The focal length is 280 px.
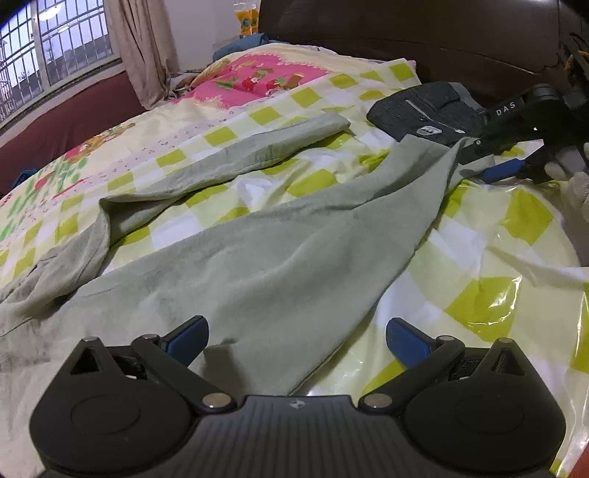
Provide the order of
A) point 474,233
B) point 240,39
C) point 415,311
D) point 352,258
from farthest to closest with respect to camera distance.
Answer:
1. point 240,39
2. point 474,233
3. point 352,258
4. point 415,311

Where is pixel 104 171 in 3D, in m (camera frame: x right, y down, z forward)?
(-0.435, -0.192, 0.487)

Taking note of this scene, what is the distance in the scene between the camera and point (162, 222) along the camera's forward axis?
29.5 cm

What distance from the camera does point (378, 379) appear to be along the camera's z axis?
0.140 metres

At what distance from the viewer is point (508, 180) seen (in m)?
0.223

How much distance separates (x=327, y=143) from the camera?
39.6 centimetres

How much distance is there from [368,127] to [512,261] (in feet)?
1.114

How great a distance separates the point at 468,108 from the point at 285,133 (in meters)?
0.341

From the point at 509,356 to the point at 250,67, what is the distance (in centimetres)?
94.2

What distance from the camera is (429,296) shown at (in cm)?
19.0

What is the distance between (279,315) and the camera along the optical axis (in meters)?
0.177

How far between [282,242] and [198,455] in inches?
7.18

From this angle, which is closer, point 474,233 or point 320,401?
point 320,401

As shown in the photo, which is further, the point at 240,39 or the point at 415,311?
the point at 240,39

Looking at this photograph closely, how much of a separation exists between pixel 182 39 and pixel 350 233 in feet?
7.945

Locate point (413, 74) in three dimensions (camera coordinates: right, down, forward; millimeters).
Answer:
(338, -526, 617)

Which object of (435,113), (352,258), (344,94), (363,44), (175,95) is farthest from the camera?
(175,95)

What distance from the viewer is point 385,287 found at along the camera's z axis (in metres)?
0.190

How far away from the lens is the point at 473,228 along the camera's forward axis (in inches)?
9.26

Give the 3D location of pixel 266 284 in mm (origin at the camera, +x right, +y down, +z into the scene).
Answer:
(-21, 19, 185)

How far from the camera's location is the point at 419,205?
23.6 centimetres

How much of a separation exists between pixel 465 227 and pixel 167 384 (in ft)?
0.917

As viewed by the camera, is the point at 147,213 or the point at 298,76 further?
the point at 298,76
